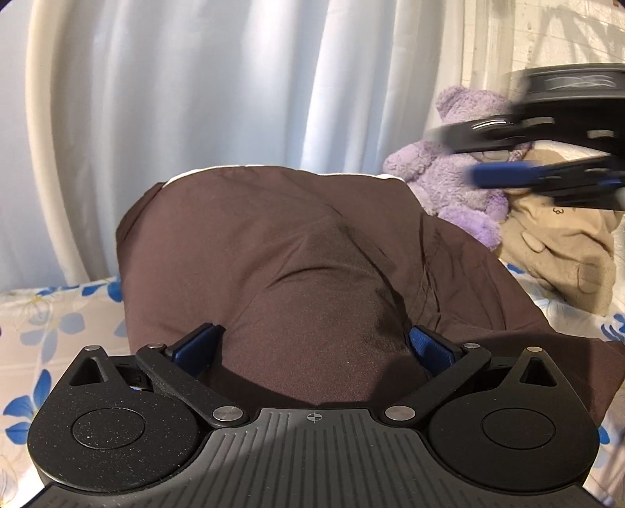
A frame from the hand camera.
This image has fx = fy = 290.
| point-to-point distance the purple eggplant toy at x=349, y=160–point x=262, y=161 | Purple eggplant toy not visible |
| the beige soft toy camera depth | 39 cm |
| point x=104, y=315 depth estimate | 26 cm |
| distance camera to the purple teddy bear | 52 cm |
